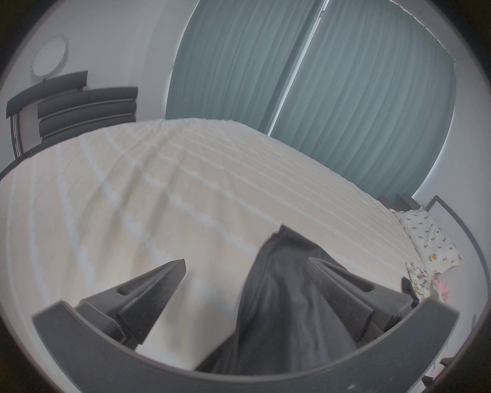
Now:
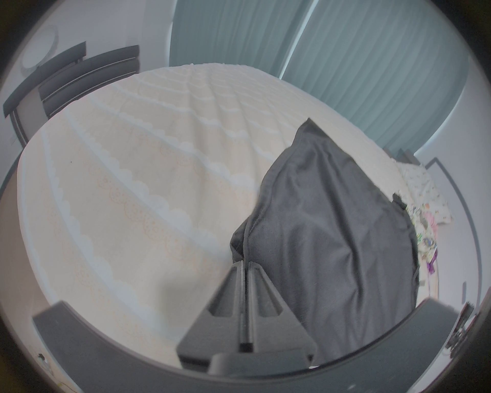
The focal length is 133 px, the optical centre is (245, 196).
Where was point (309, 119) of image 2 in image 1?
[283, 228]
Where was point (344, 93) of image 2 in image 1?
[335, 145]
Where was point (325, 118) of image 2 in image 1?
[316, 187]
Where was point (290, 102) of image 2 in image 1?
[268, 175]
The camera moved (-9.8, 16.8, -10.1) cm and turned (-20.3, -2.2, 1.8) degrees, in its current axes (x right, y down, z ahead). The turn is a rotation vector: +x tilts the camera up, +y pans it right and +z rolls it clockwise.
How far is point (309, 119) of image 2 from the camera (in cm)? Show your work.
In image 1: (283, 228)
Lens distortion: too large to triangulate
Depth ~ 27.9 cm
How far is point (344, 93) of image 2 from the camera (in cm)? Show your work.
In image 1: (335, 145)
Lens distortion: too large to triangulate
Depth ~ 89.4 cm
